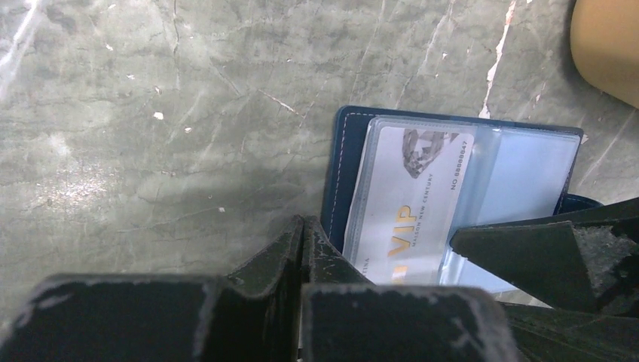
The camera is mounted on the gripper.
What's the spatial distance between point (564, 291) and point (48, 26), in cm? roughly 23 centimeters
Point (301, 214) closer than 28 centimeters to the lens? yes
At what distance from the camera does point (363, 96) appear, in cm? roughly 14 centimeters
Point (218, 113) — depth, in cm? roughly 13 centimeters
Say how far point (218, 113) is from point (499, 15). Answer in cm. roughly 14 centimeters
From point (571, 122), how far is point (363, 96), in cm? roughly 14 centimeters
